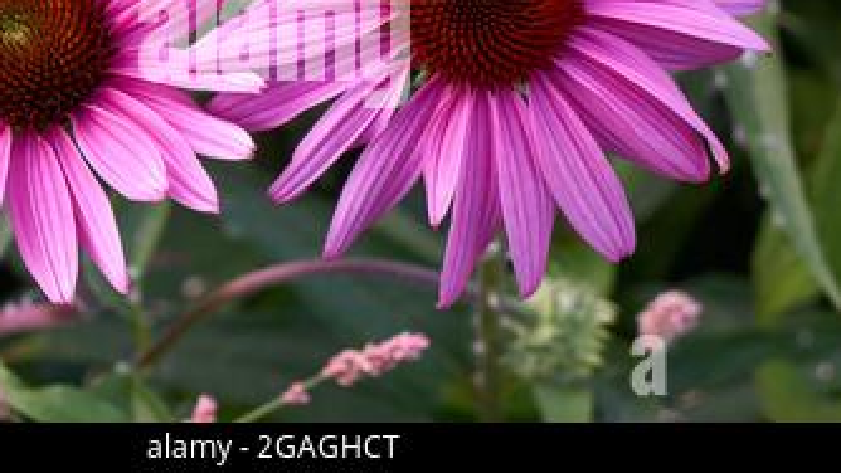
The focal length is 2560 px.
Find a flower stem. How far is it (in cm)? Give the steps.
Pixel: (278, 280)
Edge pixels: (139, 353), (434, 270)
Size in the image = √((434 - 139)² + (353 - 270)²) = 306 px
Actual size ≈ 5.9 cm
Depth = focal length × actual size / size in the image = 2560 × 5.9 / 306 = 49.4 cm
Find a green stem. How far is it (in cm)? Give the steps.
Pixel: (487, 338)
Edge pixels: (487, 421), (492, 252)
Size in the image = √((492 - 487)² + (421 - 252)²) = 169 px
Actual size ≈ 3.3 cm
Depth = focal length × actual size / size in the image = 2560 × 3.3 / 169 = 50.0 cm
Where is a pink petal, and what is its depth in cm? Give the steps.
Pixel: (472, 202)
Edge pixels: (451, 303), (484, 94)
Size in the image = √((484 - 451)² + (303 - 94)²) = 212 px
Actual size ≈ 3.6 cm
Depth = focal length × actual size / size in the image = 2560 × 3.6 / 212 = 43.5 cm
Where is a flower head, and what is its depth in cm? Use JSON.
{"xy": [487, 6], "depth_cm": 43.1}
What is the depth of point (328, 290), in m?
0.550
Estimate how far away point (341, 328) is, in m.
0.550
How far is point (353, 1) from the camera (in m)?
0.426
